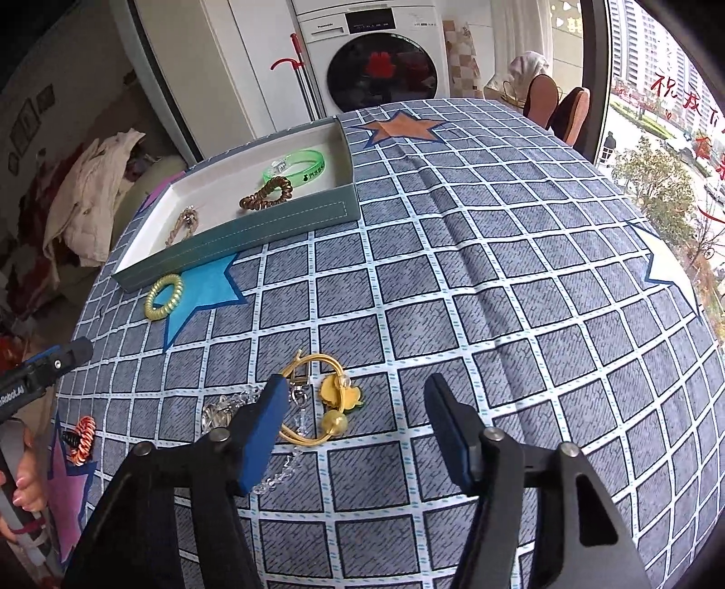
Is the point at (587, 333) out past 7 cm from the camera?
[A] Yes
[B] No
[A]
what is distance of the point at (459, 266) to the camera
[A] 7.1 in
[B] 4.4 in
[A]
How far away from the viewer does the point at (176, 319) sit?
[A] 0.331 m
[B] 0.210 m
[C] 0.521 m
[B]
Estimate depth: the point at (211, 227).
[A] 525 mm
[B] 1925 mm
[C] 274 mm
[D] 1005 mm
[C]
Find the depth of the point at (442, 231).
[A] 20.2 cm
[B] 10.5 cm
[A]
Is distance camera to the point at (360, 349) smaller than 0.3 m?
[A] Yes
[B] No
[A]
